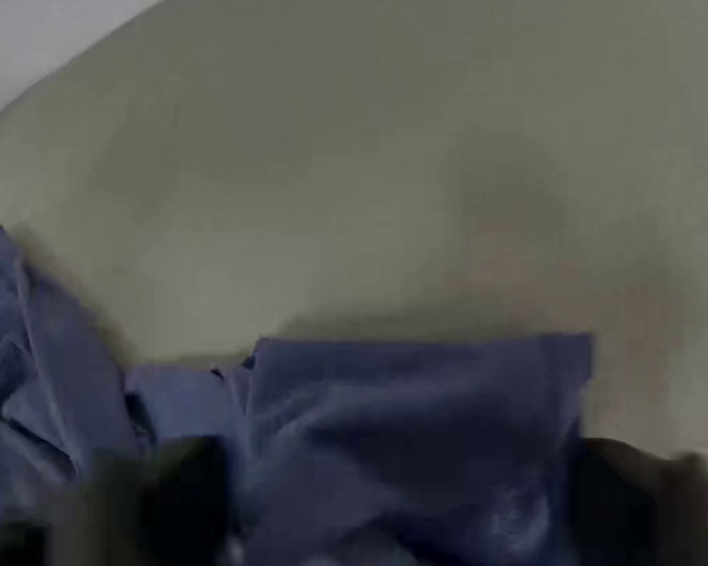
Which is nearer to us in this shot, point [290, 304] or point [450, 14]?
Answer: point [290, 304]
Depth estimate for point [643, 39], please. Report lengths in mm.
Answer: 173
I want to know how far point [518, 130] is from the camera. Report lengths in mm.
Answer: 175
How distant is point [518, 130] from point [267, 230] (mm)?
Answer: 139
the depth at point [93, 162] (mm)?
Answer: 328
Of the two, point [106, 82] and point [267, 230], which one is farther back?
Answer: point [106, 82]
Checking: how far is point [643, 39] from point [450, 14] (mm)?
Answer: 141
